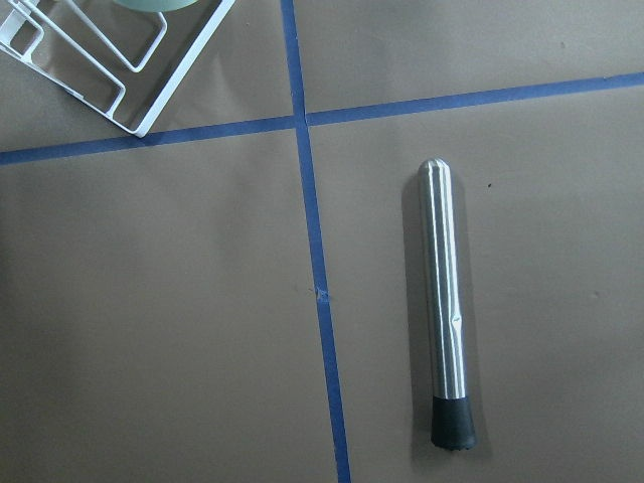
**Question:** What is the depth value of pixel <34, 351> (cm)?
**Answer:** 35.8 centimetres

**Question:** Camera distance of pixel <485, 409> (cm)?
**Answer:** 35.4 centimetres

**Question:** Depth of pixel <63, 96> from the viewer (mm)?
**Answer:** 359 millimetres

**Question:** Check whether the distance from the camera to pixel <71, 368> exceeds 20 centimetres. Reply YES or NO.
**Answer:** YES

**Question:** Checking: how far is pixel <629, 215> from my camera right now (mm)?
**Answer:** 353 millimetres

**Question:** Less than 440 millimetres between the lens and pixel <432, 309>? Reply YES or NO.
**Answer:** YES

